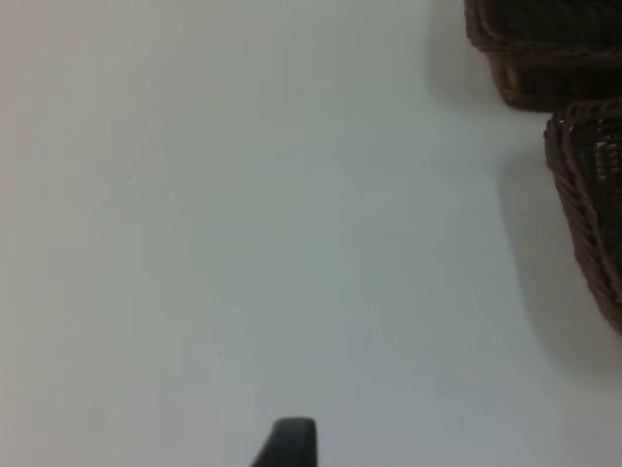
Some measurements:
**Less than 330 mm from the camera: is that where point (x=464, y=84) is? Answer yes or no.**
no

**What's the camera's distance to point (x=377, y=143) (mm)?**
Point (x=377, y=143) appears at a camera distance of 591 mm.

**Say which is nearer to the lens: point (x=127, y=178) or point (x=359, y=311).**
The nearer to the camera, of point (x=127, y=178) and point (x=359, y=311), is point (x=359, y=311).

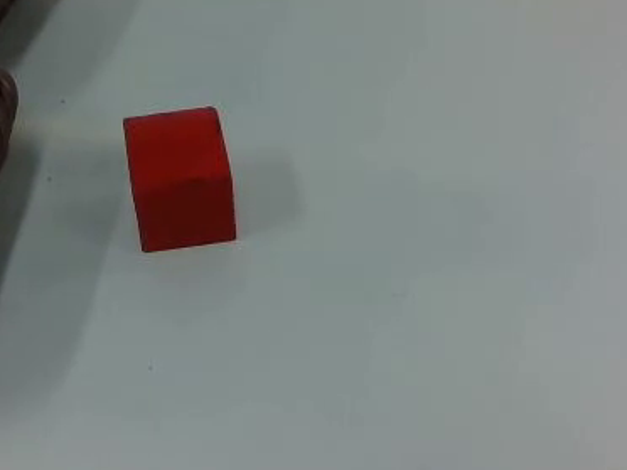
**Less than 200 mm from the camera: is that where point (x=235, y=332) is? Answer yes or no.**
no

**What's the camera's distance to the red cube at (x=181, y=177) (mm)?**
The red cube at (x=181, y=177) appears at a camera distance of 476 mm.

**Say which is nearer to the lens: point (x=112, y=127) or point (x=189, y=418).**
The nearer to the camera, of point (x=112, y=127) and point (x=189, y=418), is point (x=189, y=418).

